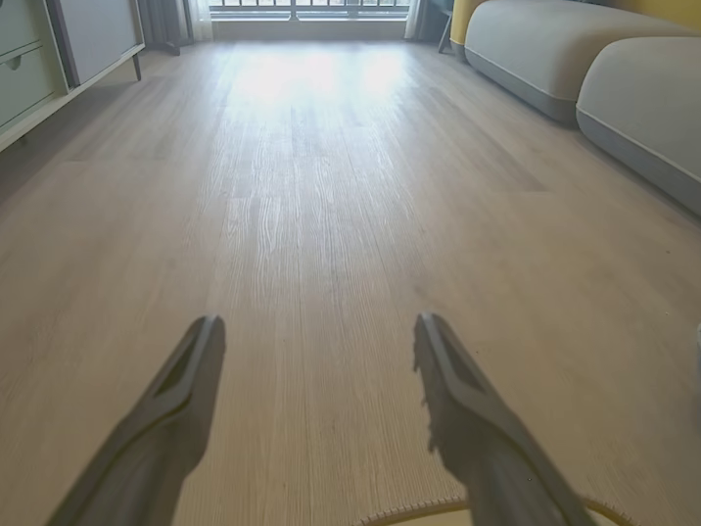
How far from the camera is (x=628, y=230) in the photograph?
3.908ft

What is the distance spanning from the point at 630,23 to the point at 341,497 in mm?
1866

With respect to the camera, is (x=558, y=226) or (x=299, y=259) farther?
(x=558, y=226)

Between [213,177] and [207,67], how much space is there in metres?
1.596

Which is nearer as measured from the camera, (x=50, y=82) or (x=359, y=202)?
(x=359, y=202)

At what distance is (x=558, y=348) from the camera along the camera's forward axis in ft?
2.754

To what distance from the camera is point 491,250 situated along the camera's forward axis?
3.652 feet

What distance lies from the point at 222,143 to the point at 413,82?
1179 mm

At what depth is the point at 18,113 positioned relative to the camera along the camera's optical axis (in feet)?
4.217

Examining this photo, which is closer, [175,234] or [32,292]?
[32,292]

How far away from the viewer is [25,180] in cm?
139.7

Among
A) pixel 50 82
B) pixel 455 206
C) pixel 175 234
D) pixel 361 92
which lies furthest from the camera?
pixel 361 92

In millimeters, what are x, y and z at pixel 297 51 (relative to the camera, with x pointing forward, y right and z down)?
(3149, -356, -1390)

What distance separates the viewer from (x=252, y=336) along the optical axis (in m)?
0.852

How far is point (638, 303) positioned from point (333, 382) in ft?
2.066

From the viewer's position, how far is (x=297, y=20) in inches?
137.01

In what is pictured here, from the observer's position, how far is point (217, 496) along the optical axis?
1.968 ft

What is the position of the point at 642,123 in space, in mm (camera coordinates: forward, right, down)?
(1373, 823, -393)

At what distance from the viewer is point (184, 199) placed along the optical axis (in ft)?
4.310

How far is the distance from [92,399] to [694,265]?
4.023 feet

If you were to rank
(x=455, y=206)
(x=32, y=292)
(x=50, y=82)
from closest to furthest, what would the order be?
(x=32, y=292) < (x=455, y=206) < (x=50, y=82)

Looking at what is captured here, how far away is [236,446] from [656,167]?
1309mm

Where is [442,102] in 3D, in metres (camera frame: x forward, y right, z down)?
(2.127, 0.397, -0.705)
